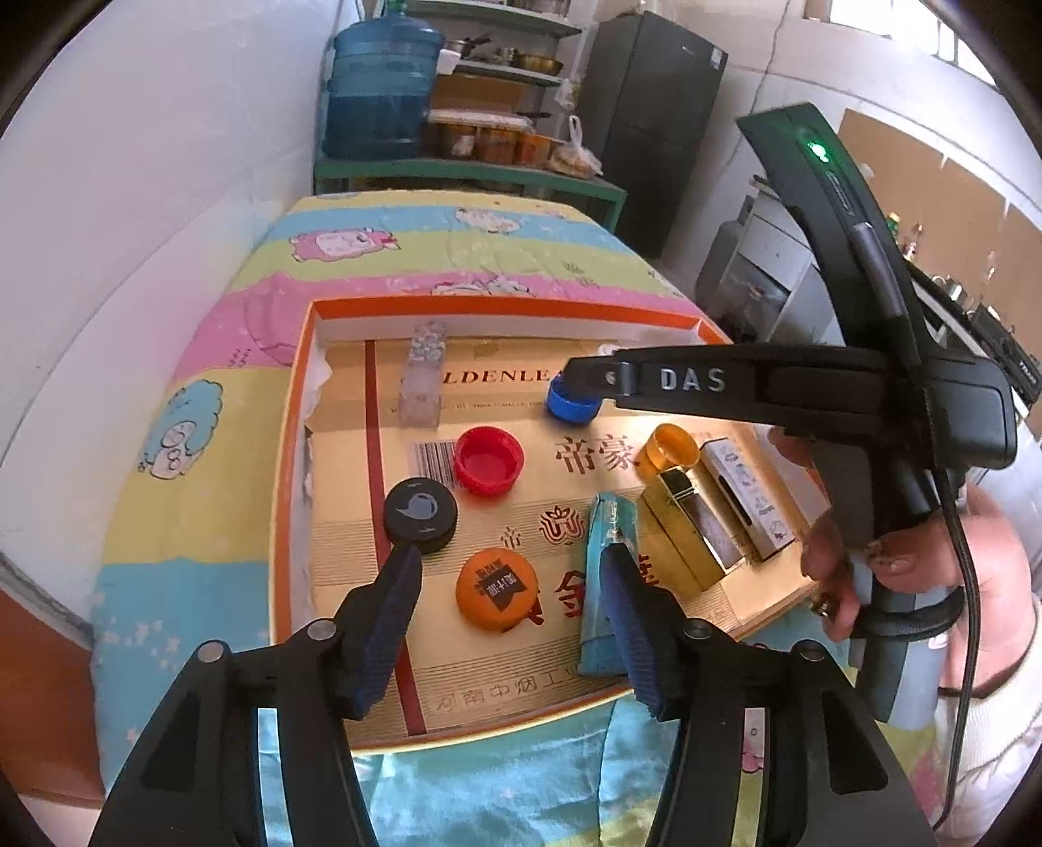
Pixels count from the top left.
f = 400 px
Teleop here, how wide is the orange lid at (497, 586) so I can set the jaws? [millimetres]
Roughly 29 millimetres
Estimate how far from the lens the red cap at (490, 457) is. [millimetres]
Roughly 184 millimetres
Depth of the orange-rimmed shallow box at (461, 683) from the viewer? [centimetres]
Roughly 12.3 centimetres
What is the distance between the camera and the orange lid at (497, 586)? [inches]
Roughly 5.4 inches
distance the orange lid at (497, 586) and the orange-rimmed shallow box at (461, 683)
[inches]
Roughly 1.5 inches
